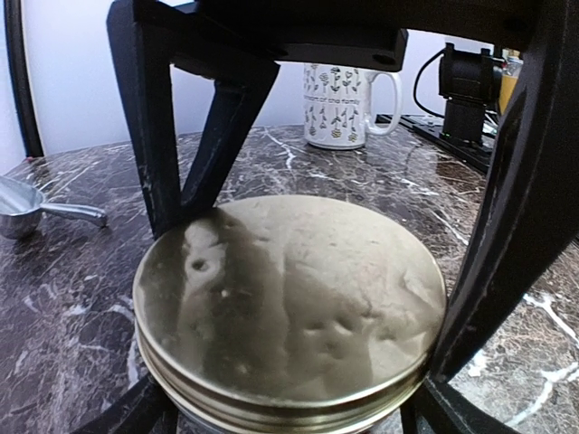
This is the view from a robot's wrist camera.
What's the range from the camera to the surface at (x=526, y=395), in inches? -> 3.7 in
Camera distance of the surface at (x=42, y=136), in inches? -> 20.0 in
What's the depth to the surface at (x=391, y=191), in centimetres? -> 27.6 cm
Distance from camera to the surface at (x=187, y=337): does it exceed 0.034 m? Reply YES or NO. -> YES
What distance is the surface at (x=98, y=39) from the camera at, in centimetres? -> 43.9 cm
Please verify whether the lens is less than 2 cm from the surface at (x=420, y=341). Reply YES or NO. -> NO
